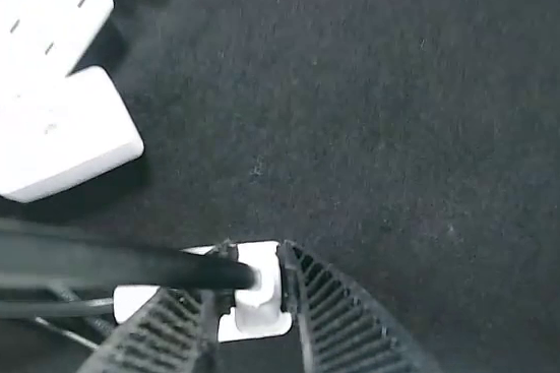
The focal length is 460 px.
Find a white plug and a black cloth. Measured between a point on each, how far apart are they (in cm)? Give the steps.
White plug: pixel (60, 136), depth ≈ 15.3 cm
Black cloth: pixel (409, 117), depth ≈ 18.4 cm
Offset across the image ≈ 12.4 cm
Depth offset = 18.4 − 15.3 = 3.1 cm
Distance = √(offset across the image² + depth offset²) = √(12.4² + 3.1²) = 12.8 cm
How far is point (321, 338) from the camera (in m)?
0.09
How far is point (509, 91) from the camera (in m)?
0.19
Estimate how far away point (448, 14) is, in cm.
19.6
